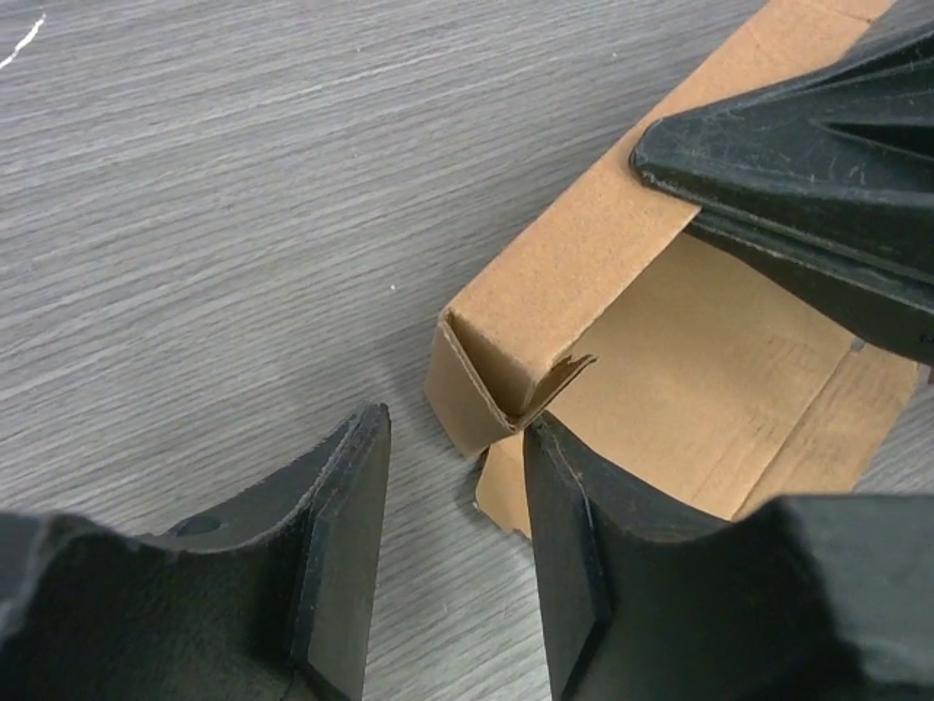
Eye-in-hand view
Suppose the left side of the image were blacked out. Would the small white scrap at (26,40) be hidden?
yes
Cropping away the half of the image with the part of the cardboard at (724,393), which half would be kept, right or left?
left
